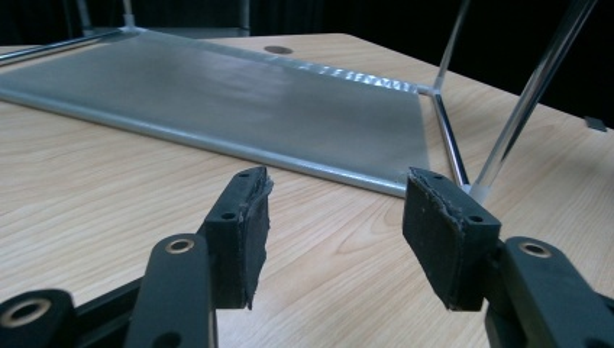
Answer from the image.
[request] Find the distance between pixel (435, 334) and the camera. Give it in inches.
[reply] 6.0 inches
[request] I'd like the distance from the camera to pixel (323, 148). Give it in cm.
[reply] 28.0 centimeters
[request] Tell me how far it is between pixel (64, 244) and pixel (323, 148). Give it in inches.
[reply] 7.6 inches
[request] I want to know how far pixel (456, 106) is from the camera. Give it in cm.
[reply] 42.5 centimeters
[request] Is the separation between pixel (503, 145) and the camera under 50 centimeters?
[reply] yep
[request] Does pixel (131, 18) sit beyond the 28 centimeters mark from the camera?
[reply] yep
